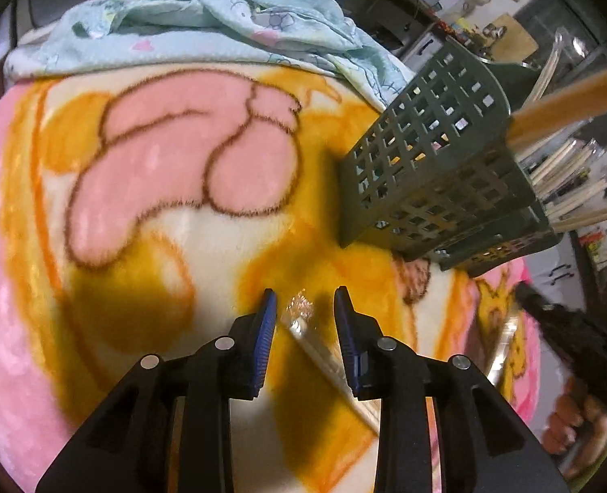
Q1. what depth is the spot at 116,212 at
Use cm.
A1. 9.5 cm.

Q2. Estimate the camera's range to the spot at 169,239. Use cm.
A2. 10.5 cm.

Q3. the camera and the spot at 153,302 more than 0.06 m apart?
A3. Yes.

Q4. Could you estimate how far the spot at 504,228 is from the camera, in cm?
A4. 13.0 cm.

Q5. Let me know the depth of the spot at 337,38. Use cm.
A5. 19.9 cm.

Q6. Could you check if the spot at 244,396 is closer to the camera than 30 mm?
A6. No.

